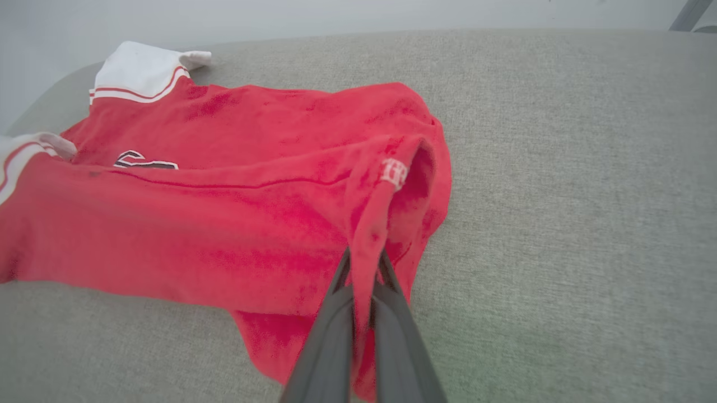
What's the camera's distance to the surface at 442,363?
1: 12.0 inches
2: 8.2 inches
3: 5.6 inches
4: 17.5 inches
3
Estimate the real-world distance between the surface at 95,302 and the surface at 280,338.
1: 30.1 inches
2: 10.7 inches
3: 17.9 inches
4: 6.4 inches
4
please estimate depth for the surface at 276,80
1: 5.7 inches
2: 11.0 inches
2
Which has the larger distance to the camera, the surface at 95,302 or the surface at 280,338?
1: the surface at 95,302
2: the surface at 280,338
1
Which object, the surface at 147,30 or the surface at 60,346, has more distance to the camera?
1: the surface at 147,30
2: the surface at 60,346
1
